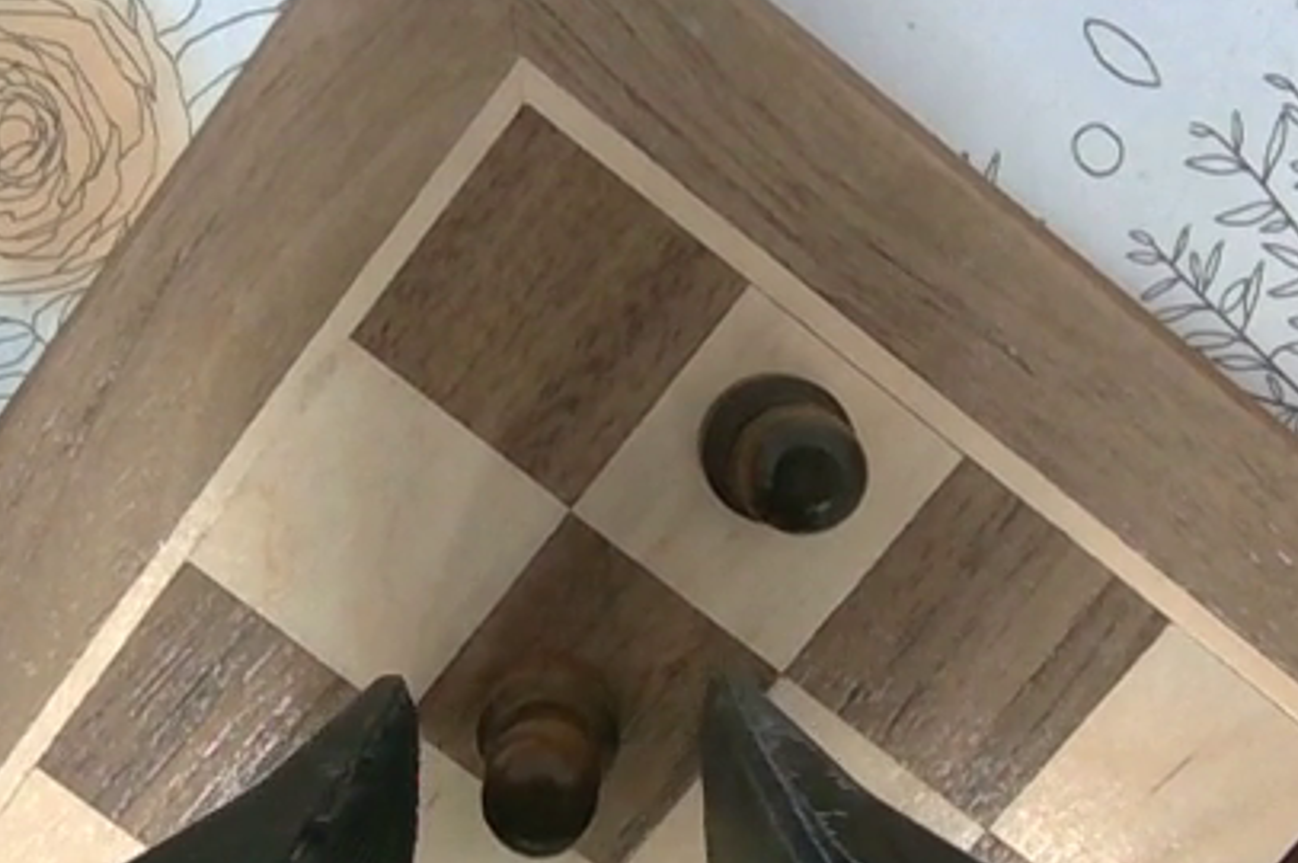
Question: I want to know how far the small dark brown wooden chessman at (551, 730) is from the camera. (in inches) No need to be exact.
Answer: 5 inches

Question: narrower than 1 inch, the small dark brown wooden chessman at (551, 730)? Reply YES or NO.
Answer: YES

